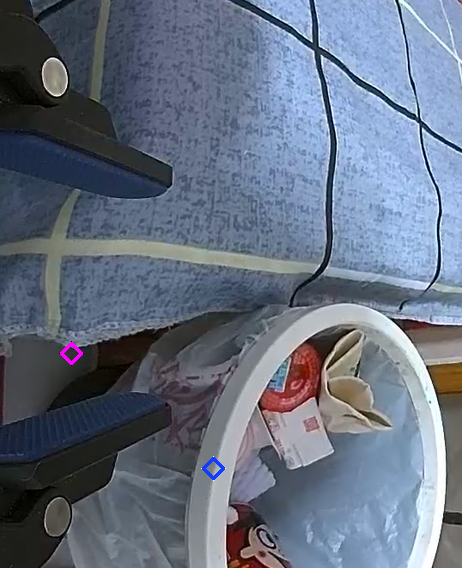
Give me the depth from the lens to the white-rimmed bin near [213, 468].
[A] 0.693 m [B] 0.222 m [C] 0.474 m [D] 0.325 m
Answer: B
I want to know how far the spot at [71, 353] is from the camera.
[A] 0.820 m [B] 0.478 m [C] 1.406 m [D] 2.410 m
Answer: B
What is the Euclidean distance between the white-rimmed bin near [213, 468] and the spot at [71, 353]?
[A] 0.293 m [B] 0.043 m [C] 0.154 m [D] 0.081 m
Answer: A
